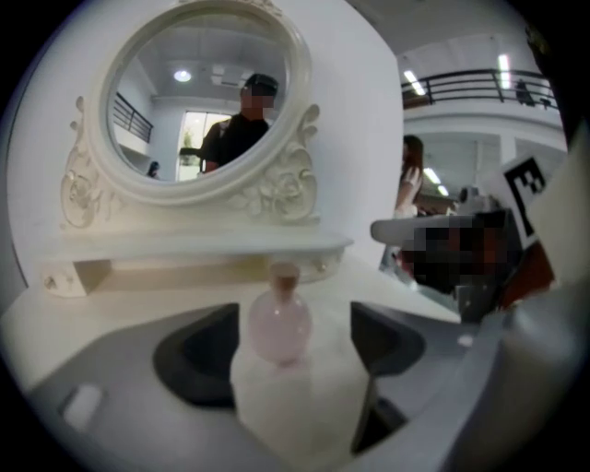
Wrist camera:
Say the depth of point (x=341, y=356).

0.13 m

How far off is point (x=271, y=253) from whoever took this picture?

0.22 m

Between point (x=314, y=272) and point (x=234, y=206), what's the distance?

0.22 m

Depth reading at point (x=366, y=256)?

0.64 m

